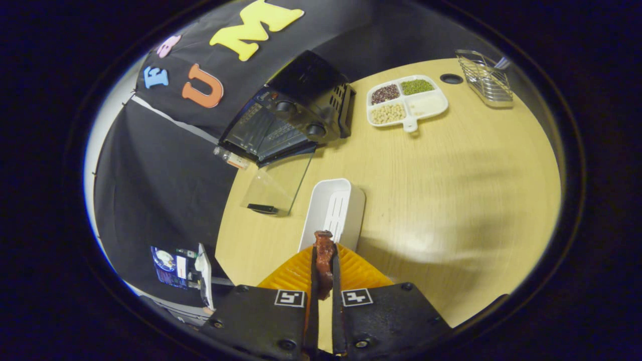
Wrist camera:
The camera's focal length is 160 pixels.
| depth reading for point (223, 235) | 61.3 cm |
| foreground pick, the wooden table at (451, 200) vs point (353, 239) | The wooden table at (451, 200) |
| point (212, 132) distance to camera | 81.8 cm |
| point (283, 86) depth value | 20.7 cm |
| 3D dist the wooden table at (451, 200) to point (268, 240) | 37.6 cm |
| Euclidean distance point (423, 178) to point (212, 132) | 114.0 cm |
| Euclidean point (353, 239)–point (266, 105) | 27.7 cm |
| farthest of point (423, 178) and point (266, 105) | Point (266, 105) |
